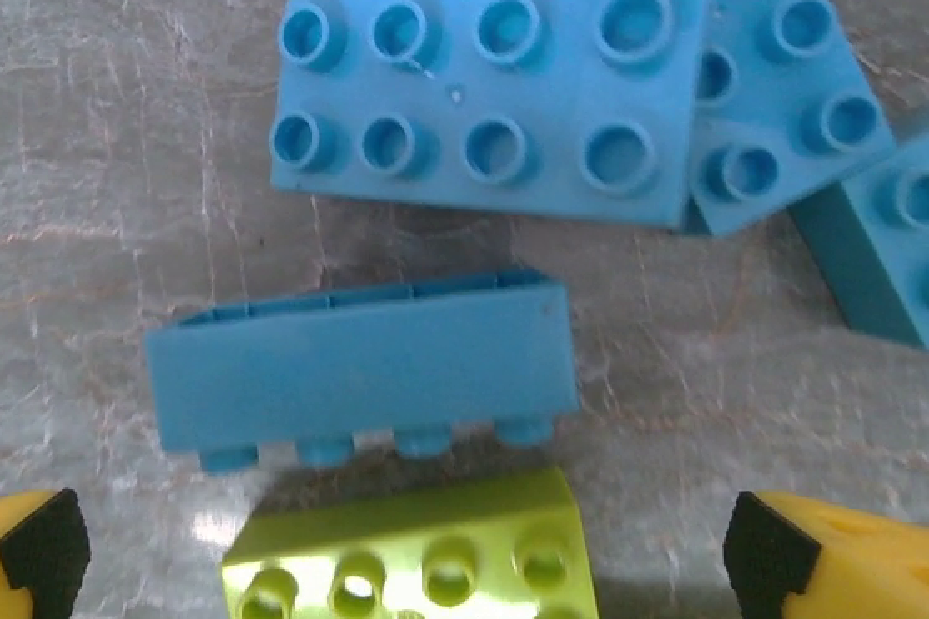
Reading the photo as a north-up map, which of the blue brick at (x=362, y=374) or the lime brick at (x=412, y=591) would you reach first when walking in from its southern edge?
the lime brick
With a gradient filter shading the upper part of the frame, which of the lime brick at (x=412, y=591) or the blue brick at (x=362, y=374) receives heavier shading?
the blue brick
